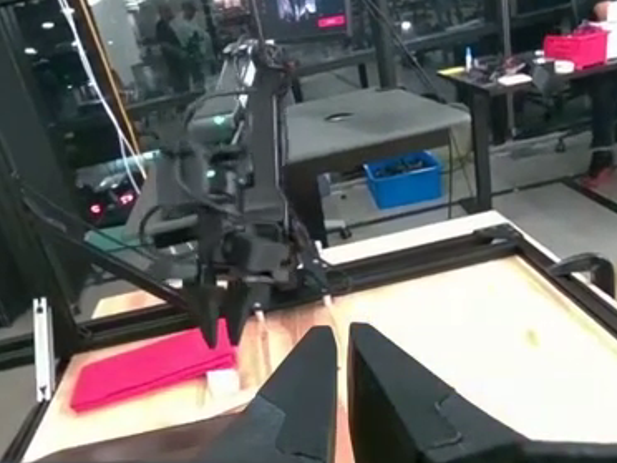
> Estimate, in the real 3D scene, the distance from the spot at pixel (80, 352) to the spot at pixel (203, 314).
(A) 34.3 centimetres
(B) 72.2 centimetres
A
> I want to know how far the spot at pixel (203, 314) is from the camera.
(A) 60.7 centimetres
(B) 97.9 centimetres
A
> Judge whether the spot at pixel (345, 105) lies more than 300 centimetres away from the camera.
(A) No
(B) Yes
A
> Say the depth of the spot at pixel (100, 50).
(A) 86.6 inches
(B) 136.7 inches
B
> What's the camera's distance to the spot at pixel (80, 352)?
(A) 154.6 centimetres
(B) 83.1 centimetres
B
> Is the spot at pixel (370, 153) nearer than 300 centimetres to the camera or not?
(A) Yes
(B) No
A
